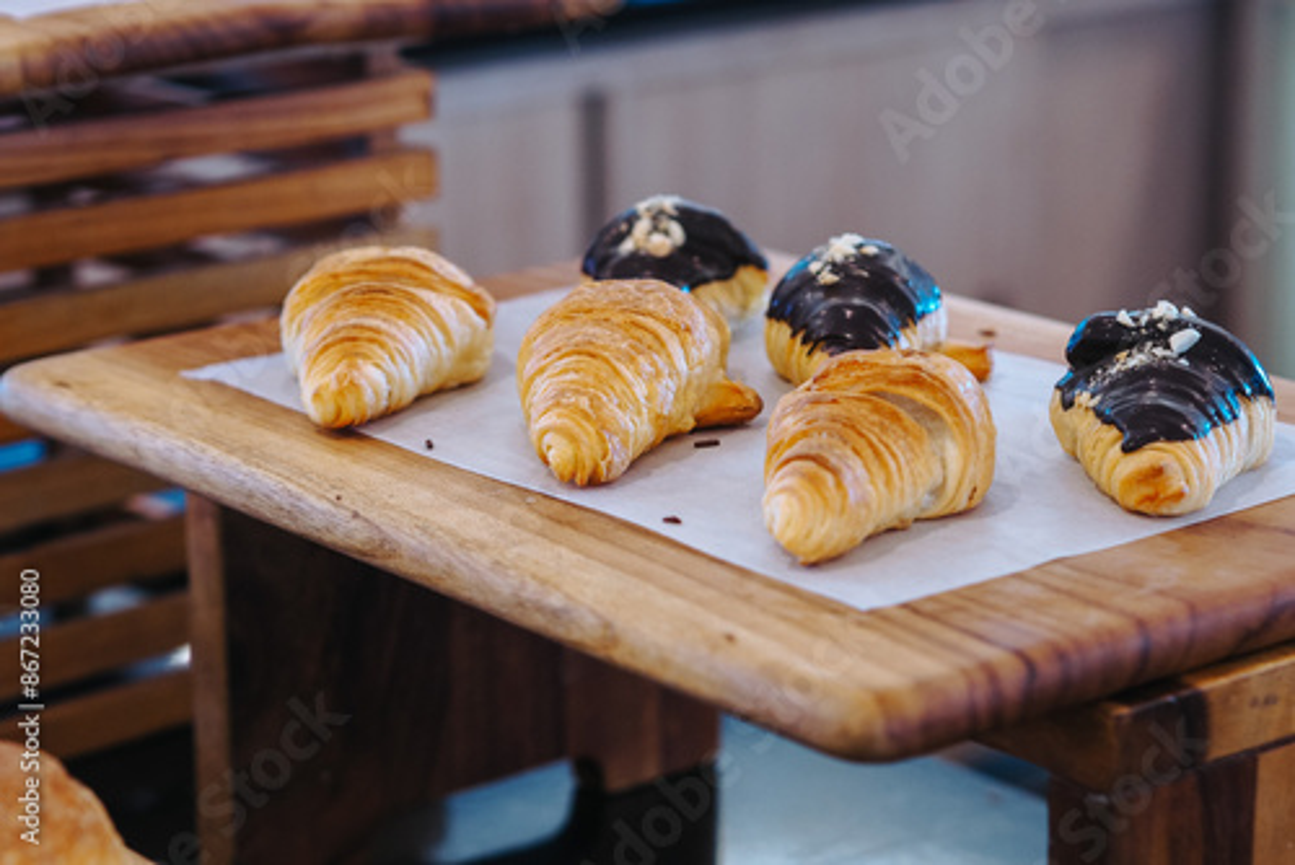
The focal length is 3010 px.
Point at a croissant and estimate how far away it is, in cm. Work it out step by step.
Position in the image: (622, 376)
Opposite edges: (524, 410), (729, 337)
Size in the image = sqrt((729 - 524)**2 + (410 - 337)**2) = 218 px
Actual size ~ 9.2 cm
Depth = focal length * actual size / size in the image = 3010 * 9.2 / 218 = 127.0 cm
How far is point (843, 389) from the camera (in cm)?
120.8
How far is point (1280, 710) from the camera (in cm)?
113.2
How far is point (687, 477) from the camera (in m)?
1.255
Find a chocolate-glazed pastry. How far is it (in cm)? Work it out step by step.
Position in the image: (1161, 407)
Opposite edges: (1065, 374), (1270, 451)
Size in the image = sqrt((1270 - 1065)**2 + (451 - 374)**2) = 219 px
Actual size ~ 8.8 cm
Depth = focal length * actual size / size in the image = 3010 * 8.8 / 219 = 120.9 cm
